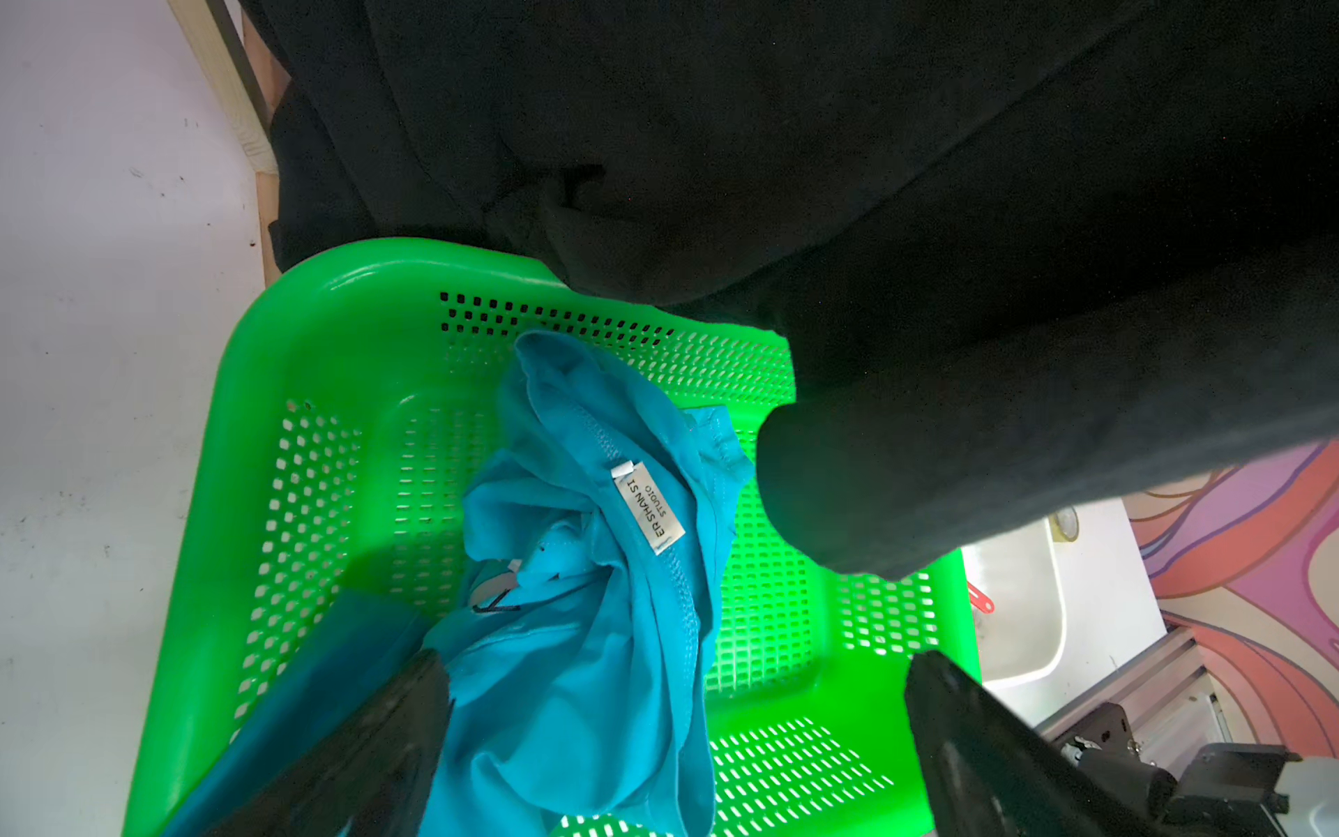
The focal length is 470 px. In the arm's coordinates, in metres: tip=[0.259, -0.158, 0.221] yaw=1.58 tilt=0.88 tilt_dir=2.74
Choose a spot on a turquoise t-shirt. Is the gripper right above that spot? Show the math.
Turquoise t-shirt: pixel (602, 579)
Going straight down, the gripper lands at: (545, 621)
Gap right in the picture ~ 0.022 m
Gap up in the picture ~ 0.017 m
Picture right, in the arm's axes = (cos(yaw), sin(yaw)) = (cos(1.58), sin(1.58)) = (-0.009, 1.000)
Picture up, in the arm's axes = (-sin(yaw), cos(yaw)) = (-1.000, -0.009)
Move = gap right * picture right + gap up * picture up = 0.022 * (-0.009, 1.000) + 0.017 * (-1.000, -0.009) = (-0.017, 0.022) m
Target = tip + move = (0.259, -0.158) + (-0.017, 0.022) = (0.242, -0.136) m
Distance to move = sqrt((-0.017)**2 + 0.022**2) = 0.028 m
Lined up (within 0.02 m)? 0.028 >= 0.02, so no
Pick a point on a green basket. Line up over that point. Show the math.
Green basket: pixel (326, 327)
Going straight down, the gripper lands at: (545, 621)
Gap right in the picture ~ -0.099 m
Gap up in the picture ~ 0.110 m
Picture right, in the arm's axes = (cos(yaw), sin(yaw)) = (cos(1.58), sin(1.58)) = (-0.009, 1.000)
Picture up, in the arm's axes = (-sin(yaw), cos(yaw)) = (-1.000, -0.009)
Move = gap right * picture right + gap up * picture up = -0.099 * (-0.009, 1.000) + 0.110 * (-1.000, -0.009) = (-0.109, -0.100) m
Target = tip + move = (0.259, -0.158) + (-0.109, -0.100) = (0.150, -0.258) m
Distance to move = sqrt((-0.109)**2 + (-0.100)**2) = 0.148 m
Lined up already (within 0.02 m)? 0.148 >= 0.02, so no
